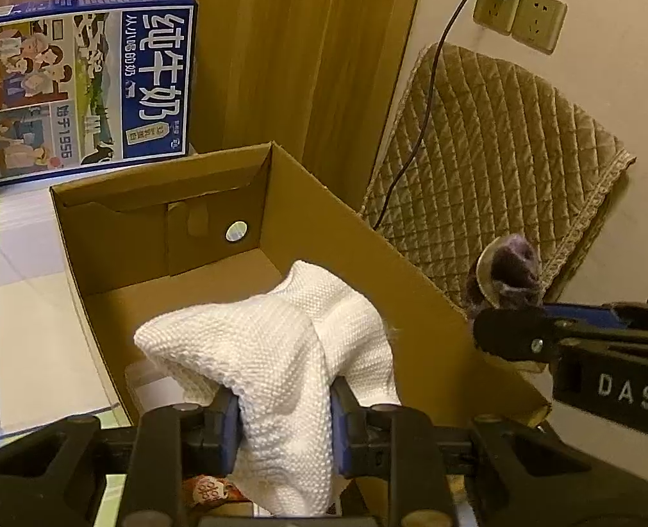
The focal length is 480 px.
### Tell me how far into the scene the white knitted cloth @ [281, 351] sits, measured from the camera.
0.132 m from the camera.

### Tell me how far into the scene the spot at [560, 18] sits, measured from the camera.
0.602 m from the camera.

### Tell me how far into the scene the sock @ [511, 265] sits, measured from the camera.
0.195 m from the camera.

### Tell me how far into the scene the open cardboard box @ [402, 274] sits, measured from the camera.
0.344 m from the camera.

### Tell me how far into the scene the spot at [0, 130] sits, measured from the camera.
0.473 m from the camera.

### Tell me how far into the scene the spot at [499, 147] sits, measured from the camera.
0.704 m from the camera.

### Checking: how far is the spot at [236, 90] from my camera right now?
I'd estimate 0.731 m.

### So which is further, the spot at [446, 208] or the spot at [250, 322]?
The spot at [446, 208] is further.

